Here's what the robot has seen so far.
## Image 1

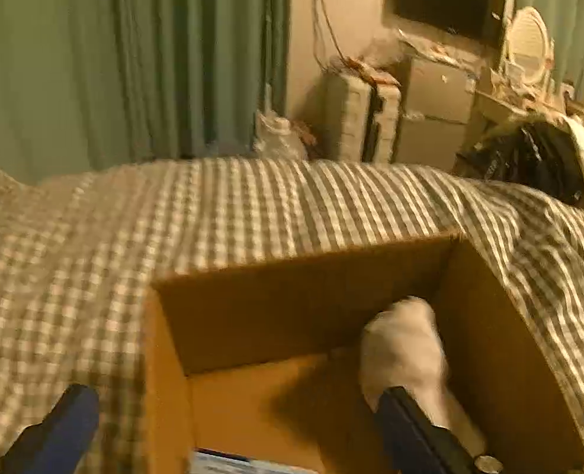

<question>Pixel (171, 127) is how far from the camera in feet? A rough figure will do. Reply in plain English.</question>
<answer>Roughly 7 feet from the viewpoint.</answer>
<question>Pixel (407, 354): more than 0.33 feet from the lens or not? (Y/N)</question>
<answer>Y</answer>
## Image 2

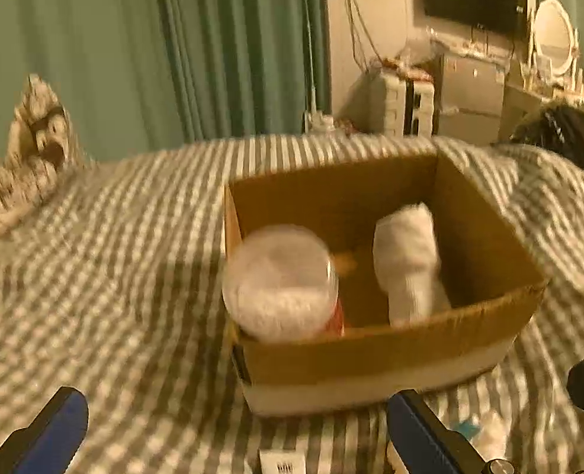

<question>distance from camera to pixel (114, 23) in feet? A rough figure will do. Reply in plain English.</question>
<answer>Maybe 4 feet.</answer>
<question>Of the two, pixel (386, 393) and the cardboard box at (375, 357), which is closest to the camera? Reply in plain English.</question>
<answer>The cardboard box at (375, 357) is closest.</answer>
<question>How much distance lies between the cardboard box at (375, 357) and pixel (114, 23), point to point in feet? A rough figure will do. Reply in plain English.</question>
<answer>I get 5 feet.</answer>
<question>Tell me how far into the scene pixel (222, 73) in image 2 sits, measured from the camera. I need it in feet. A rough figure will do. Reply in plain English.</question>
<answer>Roughly 7 feet from the viewpoint.</answer>
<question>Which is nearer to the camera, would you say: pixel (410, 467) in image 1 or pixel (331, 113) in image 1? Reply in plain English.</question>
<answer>Going with pixel (410, 467) in image 1.</answer>
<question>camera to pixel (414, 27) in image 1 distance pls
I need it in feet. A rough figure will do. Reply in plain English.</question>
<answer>Pixel (414, 27) in image 1 sits about 6 feet away.</answer>
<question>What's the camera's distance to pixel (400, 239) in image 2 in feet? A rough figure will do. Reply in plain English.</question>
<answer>Looks like 1 foot.</answer>
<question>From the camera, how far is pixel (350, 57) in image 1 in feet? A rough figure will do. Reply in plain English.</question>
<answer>The camera is 6 feet from pixel (350, 57) in image 1.</answer>
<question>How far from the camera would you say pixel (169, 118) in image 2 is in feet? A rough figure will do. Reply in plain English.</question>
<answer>Depth: 6 feet.</answer>
